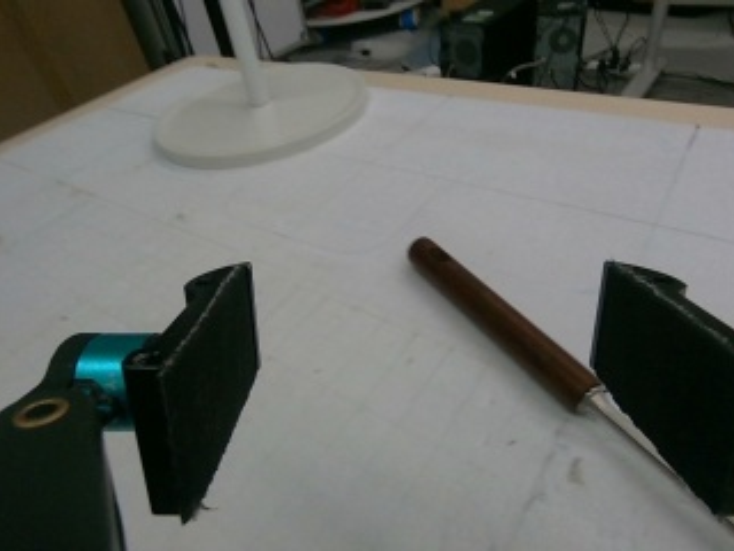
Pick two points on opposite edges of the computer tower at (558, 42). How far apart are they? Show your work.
Actual span ≈ 13.6 cm
Endpoints: (538, 41), (581, 45)
Apparent span = √((581 − 538)² + (45 − 41)²) = 43 px
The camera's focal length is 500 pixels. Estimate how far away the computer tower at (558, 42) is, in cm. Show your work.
Depth = focal length × actual span / apparent span = 500 × 13.6 / 43 = 158.1 cm
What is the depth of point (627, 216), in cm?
28.9
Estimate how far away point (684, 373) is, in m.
0.07
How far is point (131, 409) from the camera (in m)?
0.07
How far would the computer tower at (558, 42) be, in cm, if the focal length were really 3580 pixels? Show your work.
Depth = focal length × actual span / apparent span = 3580 × 13.6 / 43 = 1132.3 cm
